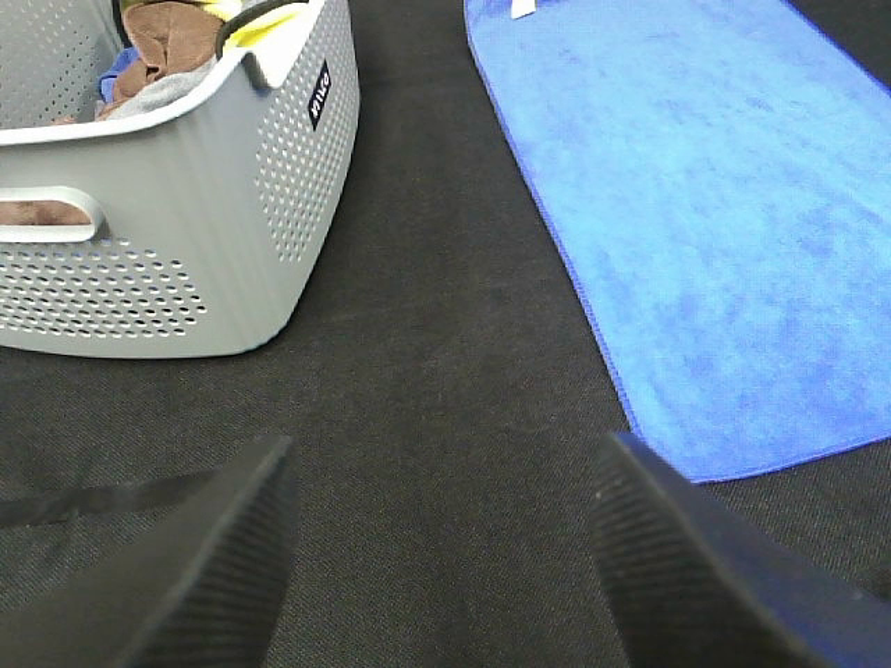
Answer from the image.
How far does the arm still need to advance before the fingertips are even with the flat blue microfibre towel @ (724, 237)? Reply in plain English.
To be level with the flat blue microfibre towel @ (724, 237), the gripper must still advance 381 mm.
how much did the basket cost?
can't tell from the photo
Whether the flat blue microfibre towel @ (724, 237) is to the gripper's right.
Yes
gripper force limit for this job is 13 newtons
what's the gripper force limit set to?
the gripper force limit is 13 newtons.
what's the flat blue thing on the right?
a cloth, looks like a towel
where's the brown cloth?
in the grey basket
